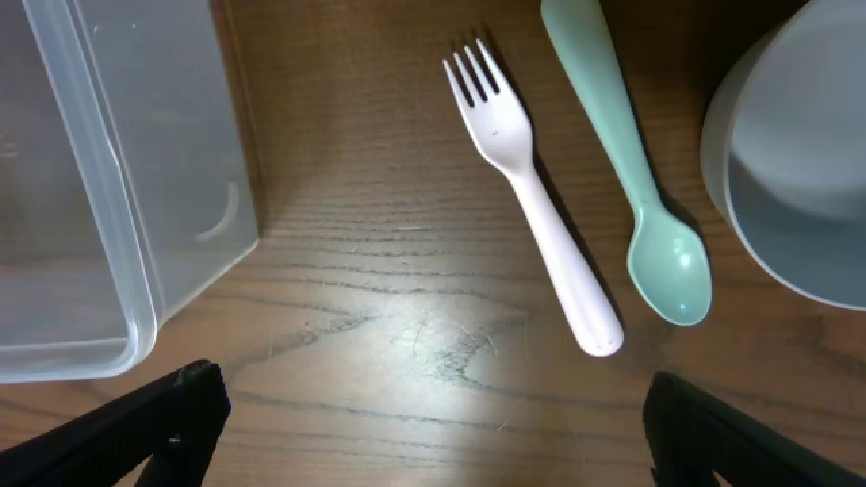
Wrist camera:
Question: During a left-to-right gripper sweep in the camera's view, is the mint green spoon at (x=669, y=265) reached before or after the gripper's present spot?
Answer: after

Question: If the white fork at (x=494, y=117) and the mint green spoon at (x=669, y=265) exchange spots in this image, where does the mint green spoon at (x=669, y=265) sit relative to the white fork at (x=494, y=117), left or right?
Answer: left

